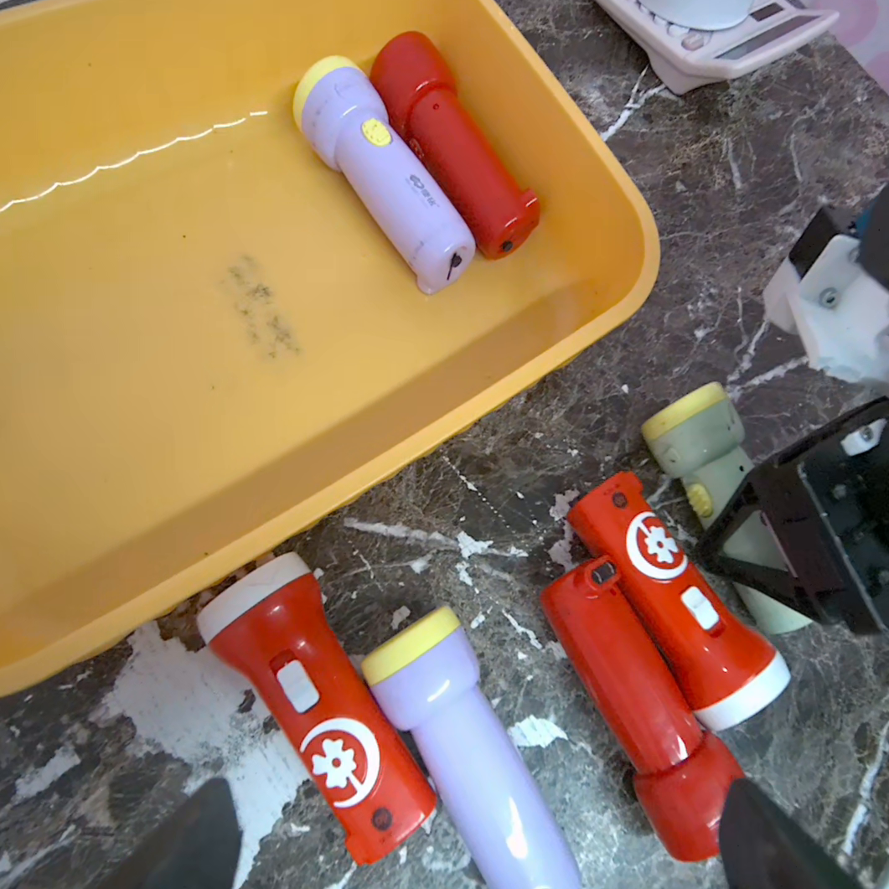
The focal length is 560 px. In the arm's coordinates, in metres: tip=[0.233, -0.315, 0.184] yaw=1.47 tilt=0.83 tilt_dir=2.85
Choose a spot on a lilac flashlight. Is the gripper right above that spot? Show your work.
Lilac flashlight: pixel (475, 772)
Going straight down, the gripper lands at: (412, 744)
Error right in the picture ≈ 0.025 m
Error up in the picture ≈ -0.010 m
Picture right, in the arm's axes = (cos(yaw), sin(yaw)) = (cos(1.47), sin(1.47)) = (0.101, 0.995)
Picture up, in the arm's axes = (-sin(yaw), cos(yaw)) = (-0.995, 0.101)
Move = error right · picture right + error up · picture up = 0.025 · (0.101, 0.995) + (-0.010) · (-0.995, 0.101) = (0.012, 0.024) m
New position = tip + move = (0.233, -0.315) + (0.012, 0.024) = (0.245, -0.291) m
Length of the move = √(0.012² + 0.024²) = 0.027 m
Lined up (within 0.02 m)? 0.027 ≥ 0.02, so no
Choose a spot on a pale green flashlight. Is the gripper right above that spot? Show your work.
Pale green flashlight: pixel (697, 441)
Going straight down, the gripper lands at: (412, 744)
Error right in the picture ≈ 0.140 m
Error up in the picture ≈ 0.132 m
Picture right, in the arm's axes = (cos(yaw), sin(yaw)) = (cos(1.47), sin(1.47)) = (0.101, 0.995)
Picture up, in the arm's axes = (-sin(yaw), cos(yaw)) = (-0.995, 0.101)
Move = error right · picture right + error up · picture up = 0.140 · (0.101, 0.995) + 0.132 · (-0.995, 0.101) = (-0.117, 0.153) m
New position = tip + move = (0.233, -0.315) + (-0.117, 0.153) = (0.116, -0.162) m
Length of the move = √((-0.117)² + 0.153²) = 0.193 m
Lined up (within 0.02 m)? 0.193 ≥ 0.02, so no
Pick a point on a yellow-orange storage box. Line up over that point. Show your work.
Yellow-orange storage box: pixel (639, 248)
Going straight down, the gripper lands at: (412, 744)
Error right in the picture ≈ 0.098 m
Error up in the picture ≈ 0.206 m
Picture right, in the arm's axes = (cos(yaw), sin(yaw)) = (cos(1.47), sin(1.47)) = (0.101, 0.995)
Picture up, in the arm's axes = (-sin(yaw), cos(yaw)) = (-0.995, 0.101)
Move = error right · picture right + error up · picture up = 0.098 · (0.101, 0.995) + 0.206 · (-0.995, 0.101) = (-0.195, 0.118) m
New position = tip + move = (0.233, -0.315) + (-0.195, 0.118) = (0.038, -0.197) m
Length of the move = √((-0.195)² + 0.118²) = 0.228 m
Lined up before moving (within 0.02 m)? 0.228 ≥ 0.02, so no
